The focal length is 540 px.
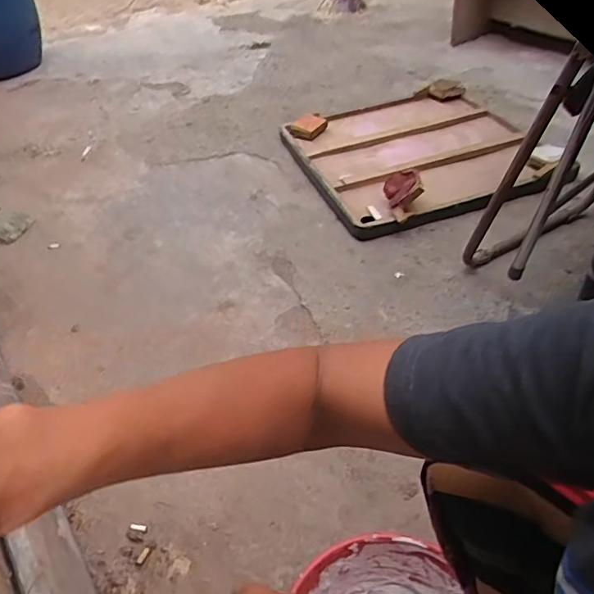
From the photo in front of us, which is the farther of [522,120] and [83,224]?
[522,120]

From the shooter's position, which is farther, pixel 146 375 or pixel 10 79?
pixel 10 79

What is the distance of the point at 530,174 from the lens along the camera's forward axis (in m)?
1.416

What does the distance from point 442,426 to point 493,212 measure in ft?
2.762

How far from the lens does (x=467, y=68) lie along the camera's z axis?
205.7 cm

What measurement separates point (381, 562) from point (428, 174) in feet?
3.397

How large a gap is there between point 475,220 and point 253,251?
22.27 inches

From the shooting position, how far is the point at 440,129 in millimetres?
1715

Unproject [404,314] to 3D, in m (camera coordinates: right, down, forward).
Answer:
(0.219, 0.035, 1.103)

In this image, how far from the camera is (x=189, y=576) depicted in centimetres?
75.1

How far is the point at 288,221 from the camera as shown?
1.371m

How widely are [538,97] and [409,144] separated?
2.154ft

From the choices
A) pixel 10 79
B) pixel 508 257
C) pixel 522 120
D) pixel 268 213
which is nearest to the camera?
pixel 508 257

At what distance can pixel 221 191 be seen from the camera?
1.477 meters

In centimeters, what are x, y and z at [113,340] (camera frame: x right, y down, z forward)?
(-36.0, 8.5, 105.9)

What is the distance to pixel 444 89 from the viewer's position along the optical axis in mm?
1897

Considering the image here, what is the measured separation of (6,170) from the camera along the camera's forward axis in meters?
1.708

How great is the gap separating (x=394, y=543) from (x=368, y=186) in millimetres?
948

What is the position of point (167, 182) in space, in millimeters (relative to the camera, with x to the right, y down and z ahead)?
(-371, -329, 1548)

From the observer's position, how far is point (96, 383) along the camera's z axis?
1019mm

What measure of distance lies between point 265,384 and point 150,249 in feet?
3.474

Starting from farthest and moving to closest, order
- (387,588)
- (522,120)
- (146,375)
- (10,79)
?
(10,79)
(522,120)
(146,375)
(387,588)

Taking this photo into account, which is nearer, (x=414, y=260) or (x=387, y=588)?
(x=387, y=588)
